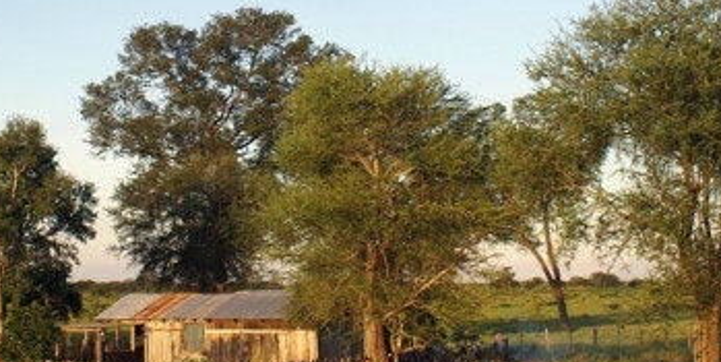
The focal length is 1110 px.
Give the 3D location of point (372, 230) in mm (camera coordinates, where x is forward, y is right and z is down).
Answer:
(29145, 314, 1293)

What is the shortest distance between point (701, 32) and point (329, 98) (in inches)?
427

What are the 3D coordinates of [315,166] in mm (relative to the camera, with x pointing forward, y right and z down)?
(30492, -1257, -400)

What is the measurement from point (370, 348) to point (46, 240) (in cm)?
2040

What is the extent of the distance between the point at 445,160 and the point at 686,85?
8706 mm

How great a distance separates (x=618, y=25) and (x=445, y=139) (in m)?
7.63

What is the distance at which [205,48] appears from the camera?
53.0 metres

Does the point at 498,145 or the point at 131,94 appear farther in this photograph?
the point at 131,94

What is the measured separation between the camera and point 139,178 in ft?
164

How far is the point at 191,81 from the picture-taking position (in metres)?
53.0

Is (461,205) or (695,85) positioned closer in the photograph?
(695,85)

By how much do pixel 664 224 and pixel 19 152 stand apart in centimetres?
2913

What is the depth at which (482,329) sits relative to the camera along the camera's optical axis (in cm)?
5881

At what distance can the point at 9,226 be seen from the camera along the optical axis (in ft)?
139

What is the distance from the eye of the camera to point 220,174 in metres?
48.8

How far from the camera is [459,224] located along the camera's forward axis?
29.6 meters

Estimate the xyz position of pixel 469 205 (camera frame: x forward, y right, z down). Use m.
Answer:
(29.56, 2.88, 0.65)

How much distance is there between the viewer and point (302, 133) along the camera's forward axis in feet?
99.4

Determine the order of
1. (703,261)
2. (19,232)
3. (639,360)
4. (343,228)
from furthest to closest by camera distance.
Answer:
(19,232) → (639,360) → (343,228) → (703,261)

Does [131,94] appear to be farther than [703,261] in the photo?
Yes

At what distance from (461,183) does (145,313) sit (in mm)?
15672

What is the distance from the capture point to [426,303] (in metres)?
29.6

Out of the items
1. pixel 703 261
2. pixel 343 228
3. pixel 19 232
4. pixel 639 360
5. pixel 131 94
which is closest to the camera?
pixel 703 261
